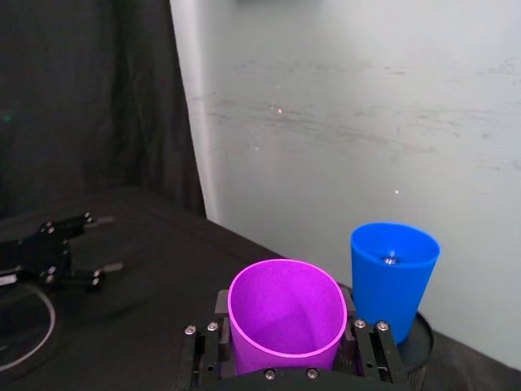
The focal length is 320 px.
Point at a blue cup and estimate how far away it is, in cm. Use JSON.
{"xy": [393, 256], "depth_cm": 26.9}
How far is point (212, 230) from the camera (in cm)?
62.0
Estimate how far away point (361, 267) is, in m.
0.229
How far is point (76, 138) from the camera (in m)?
0.774
